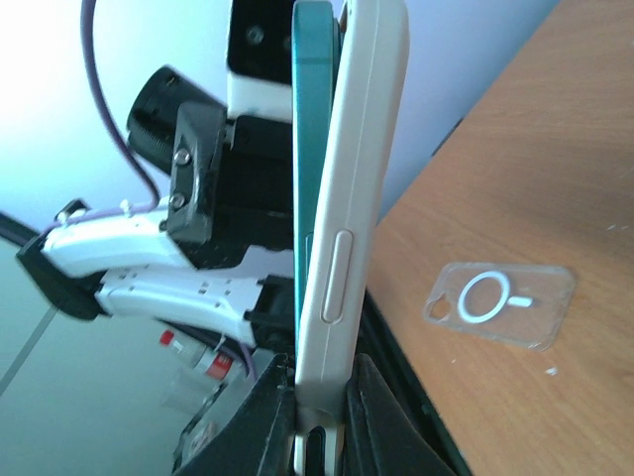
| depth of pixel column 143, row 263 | 40 cm |
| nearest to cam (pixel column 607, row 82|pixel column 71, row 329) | Pixel column 607, row 82 |
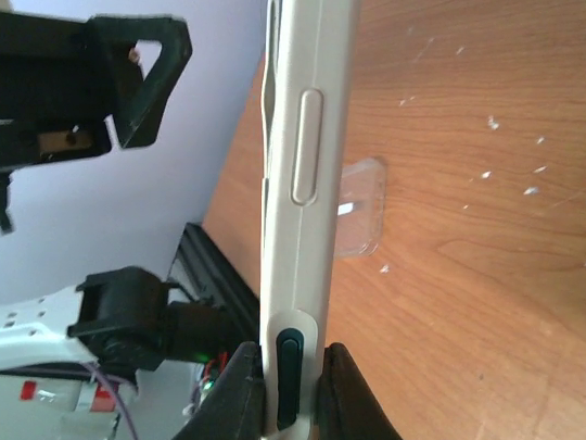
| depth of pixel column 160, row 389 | 64 cm |
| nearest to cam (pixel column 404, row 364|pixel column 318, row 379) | Pixel column 318, row 379 |
